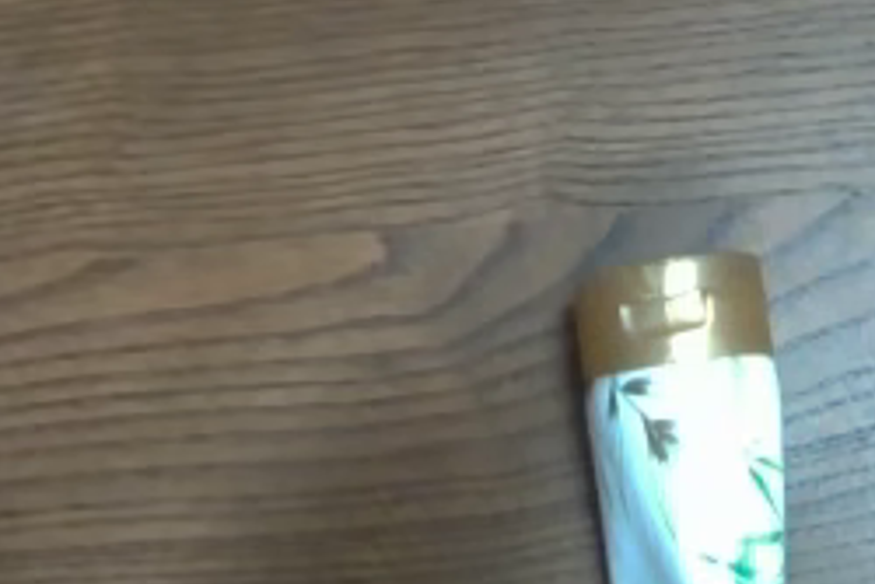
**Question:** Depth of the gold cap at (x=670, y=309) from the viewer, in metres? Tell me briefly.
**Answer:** Along the camera's viewing axis, the gold cap at (x=670, y=309) is 0.268 metres out.

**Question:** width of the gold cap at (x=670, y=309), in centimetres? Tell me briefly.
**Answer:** To grasp the gold cap at (x=670, y=309), the gripper must open about 2.5 centimetres.

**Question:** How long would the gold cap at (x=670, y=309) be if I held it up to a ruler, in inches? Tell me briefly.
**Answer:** End to end, the gold cap at (x=670, y=309) spans about 1.8 inches.

